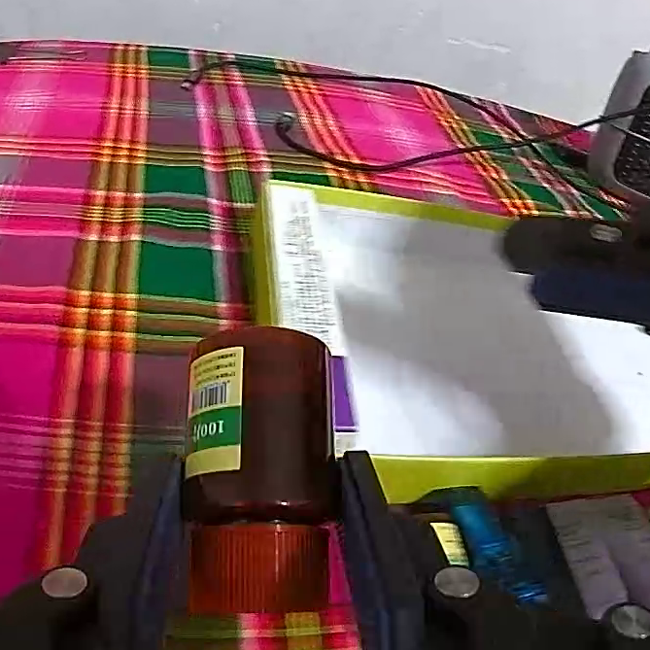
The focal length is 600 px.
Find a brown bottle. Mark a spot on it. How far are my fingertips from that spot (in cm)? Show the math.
Where the fingertips would meet: pixel (258, 466), depth ≈ 13.1 cm
Brown bottle: pixel (257, 496), depth ≈ 10.5 cm
Ahead = object depth - fingertip depth = 10.5 - 13.1 = -2.6 cm
Right of the fingertips ≈ 0.0 cm
Down from the fingertips ≈ -0.1 cm
Straight-line distance = √(ahead² + right² + down²) = √((-2.6)² + 0.0² + (-0.1)²) = 2.6 cm
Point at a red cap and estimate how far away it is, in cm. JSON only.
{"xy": [242, 565], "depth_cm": 10.4}
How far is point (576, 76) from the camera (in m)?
0.738
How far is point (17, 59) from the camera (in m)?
0.433
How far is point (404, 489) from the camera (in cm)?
19.1
